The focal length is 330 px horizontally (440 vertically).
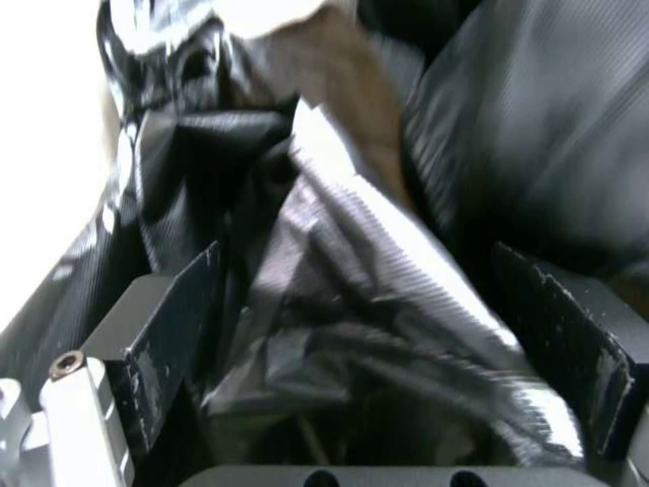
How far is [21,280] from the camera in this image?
15.6 centimetres

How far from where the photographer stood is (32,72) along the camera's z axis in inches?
6.13

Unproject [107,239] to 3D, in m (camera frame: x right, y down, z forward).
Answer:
(-0.085, -0.002, 0.128)

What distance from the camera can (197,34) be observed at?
5.95 inches

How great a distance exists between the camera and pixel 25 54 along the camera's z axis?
154 mm

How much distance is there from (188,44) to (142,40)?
24 mm

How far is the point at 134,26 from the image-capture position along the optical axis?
0.15m

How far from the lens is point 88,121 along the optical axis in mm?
169

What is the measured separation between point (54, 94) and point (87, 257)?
0.267 feet

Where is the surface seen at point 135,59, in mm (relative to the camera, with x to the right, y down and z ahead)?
(-89, -66, 154)

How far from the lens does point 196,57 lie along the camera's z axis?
151 mm

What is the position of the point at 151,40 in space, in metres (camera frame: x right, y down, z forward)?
(-0.082, -0.072, 0.154)

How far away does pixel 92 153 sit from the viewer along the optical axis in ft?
0.56

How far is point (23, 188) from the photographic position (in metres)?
0.15
